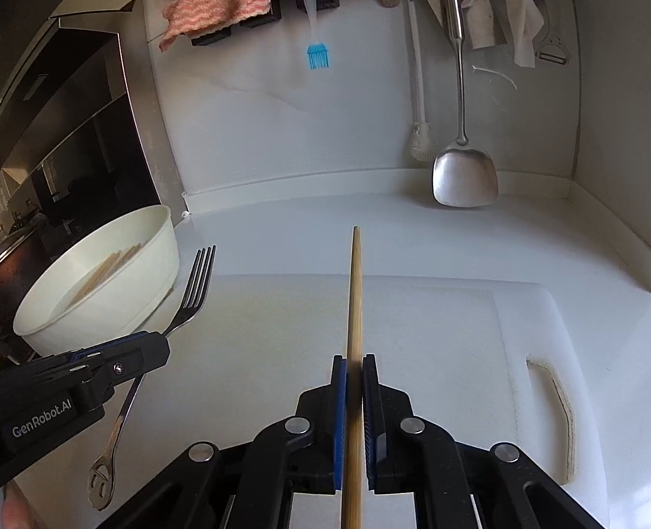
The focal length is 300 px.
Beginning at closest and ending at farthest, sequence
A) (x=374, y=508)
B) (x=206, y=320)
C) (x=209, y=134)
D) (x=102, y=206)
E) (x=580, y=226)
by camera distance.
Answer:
(x=374, y=508)
(x=206, y=320)
(x=580, y=226)
(x=209, y=134)
(x=102, y=206)

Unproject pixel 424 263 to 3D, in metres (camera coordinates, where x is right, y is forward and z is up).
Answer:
(0.101, 0.302, 0.002)

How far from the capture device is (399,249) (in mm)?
330

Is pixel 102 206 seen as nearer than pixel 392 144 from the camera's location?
No

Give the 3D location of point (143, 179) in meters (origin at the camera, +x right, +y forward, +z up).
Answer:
(-0.349, 0.491, 0.169)

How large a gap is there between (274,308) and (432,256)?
0.17 metres

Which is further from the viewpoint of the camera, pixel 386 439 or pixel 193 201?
pixel 193 201

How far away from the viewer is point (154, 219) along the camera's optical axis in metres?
0.43

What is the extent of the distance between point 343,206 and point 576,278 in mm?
337

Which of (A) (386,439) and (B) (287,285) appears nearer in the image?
(A) (386,439)

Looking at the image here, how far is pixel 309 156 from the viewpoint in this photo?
500mm

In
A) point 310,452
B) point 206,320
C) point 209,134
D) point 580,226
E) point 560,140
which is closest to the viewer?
point 310,452

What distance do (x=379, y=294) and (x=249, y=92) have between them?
0.42m

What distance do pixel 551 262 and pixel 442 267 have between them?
0.13 m

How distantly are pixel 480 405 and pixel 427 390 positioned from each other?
0.04m

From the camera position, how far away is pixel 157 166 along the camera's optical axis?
50.1 cm

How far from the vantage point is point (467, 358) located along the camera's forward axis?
18.5 centimetres

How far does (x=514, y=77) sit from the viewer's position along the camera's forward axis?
0.34 m

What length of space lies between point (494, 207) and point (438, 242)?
14.5 cm

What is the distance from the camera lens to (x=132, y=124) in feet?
1.41

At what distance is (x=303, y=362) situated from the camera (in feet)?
0.68

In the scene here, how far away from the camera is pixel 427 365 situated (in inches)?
7.37

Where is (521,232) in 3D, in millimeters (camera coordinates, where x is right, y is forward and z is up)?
(247, 328, 47)
